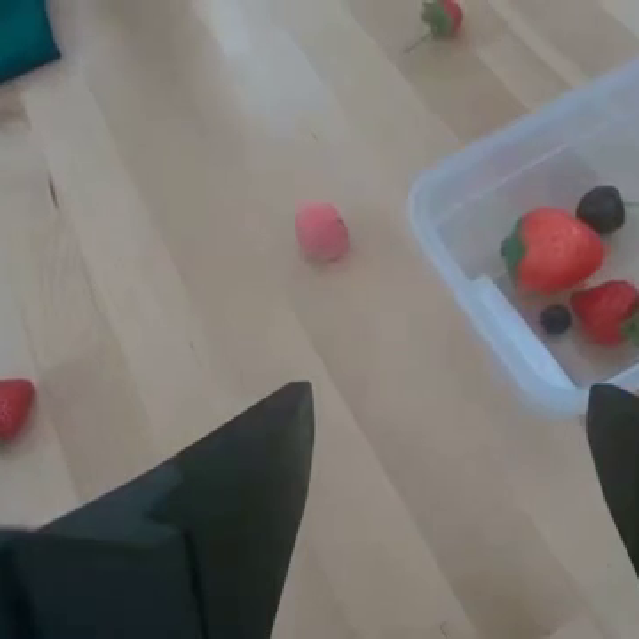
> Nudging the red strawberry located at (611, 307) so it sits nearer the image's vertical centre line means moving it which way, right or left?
Left.
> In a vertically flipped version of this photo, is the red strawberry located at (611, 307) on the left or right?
Right.
